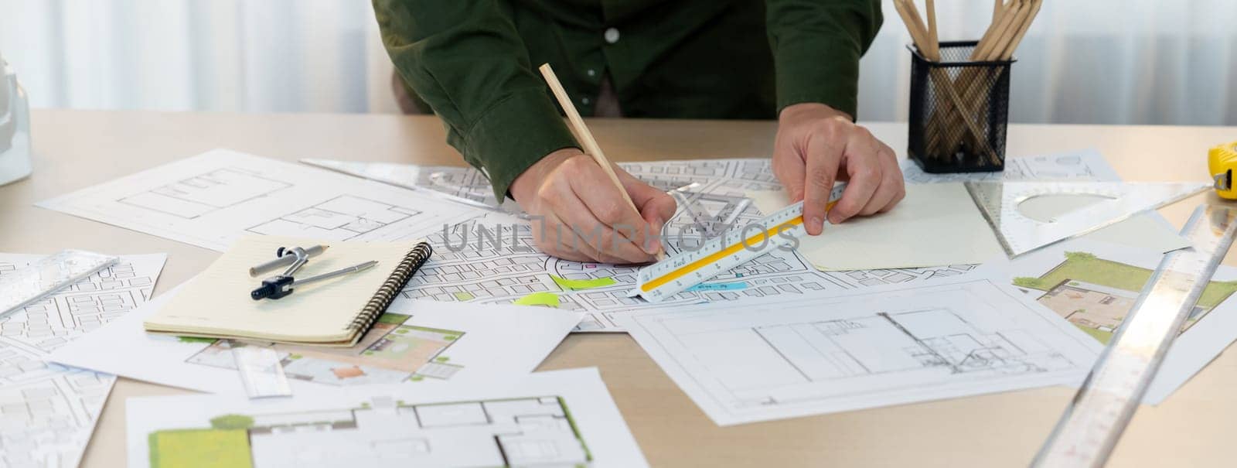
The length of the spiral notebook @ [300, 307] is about 185 millimeters.
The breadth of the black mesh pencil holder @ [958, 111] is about 83 millimeters.
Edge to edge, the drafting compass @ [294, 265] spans 25 millimeters.
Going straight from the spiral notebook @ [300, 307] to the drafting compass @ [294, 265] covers 60 millimeters.
